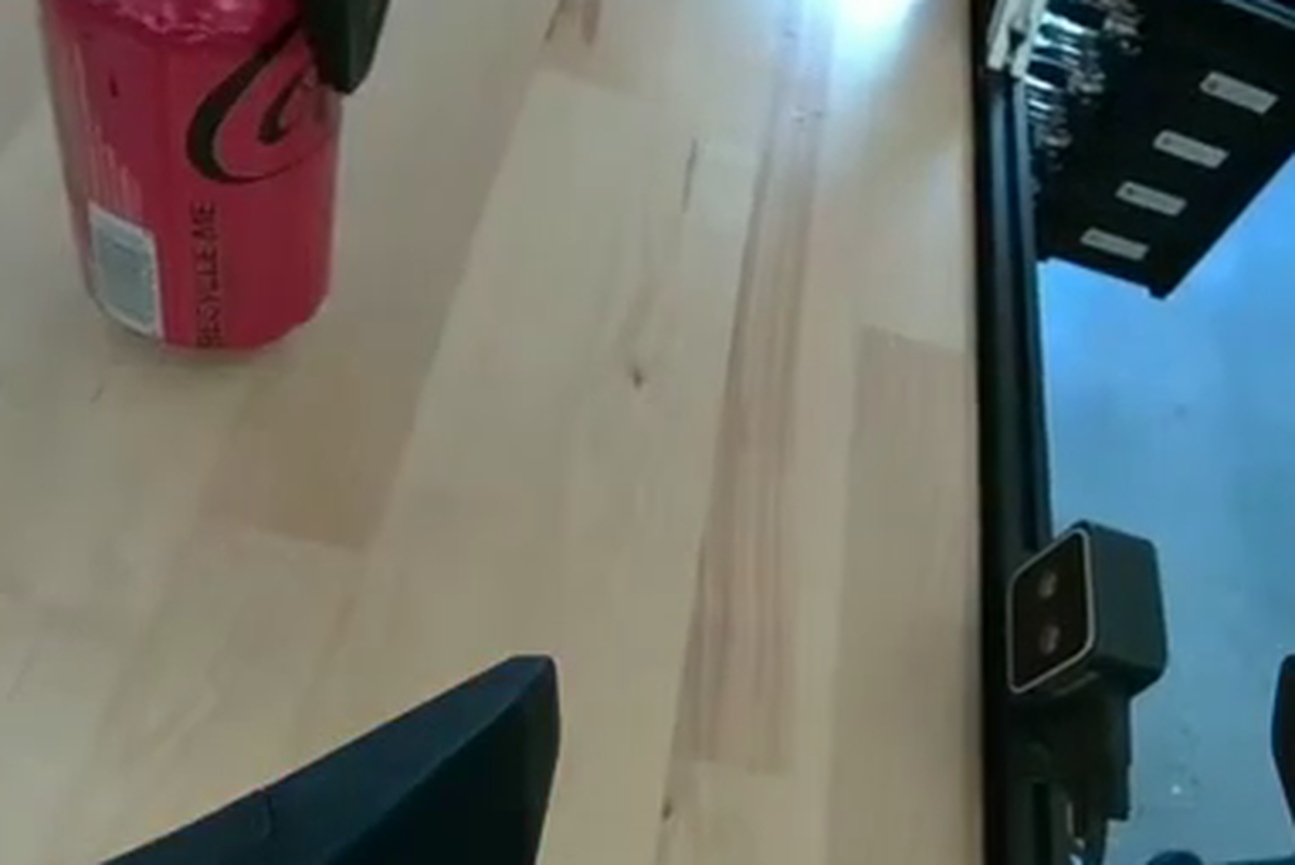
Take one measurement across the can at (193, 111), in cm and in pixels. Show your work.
Actual size ≈ 6.3 cm
Opposite edges: (59, 132), (331, 91)
Size in the image = √((331 - 59)² + (132 - 91)²) = 275 px
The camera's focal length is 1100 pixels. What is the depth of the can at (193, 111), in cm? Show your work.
Depth = focal length × actual size / size in the image = 1100 × 6.3 / 275 = 25.2 cm
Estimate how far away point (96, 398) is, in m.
0.306
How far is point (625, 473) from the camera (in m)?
0.351
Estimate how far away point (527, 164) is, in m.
0.405
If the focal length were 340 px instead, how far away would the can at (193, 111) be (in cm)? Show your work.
Depth = focal length × actual size / size in the image = 340 × 6.3 / 275 = 7.8 cm
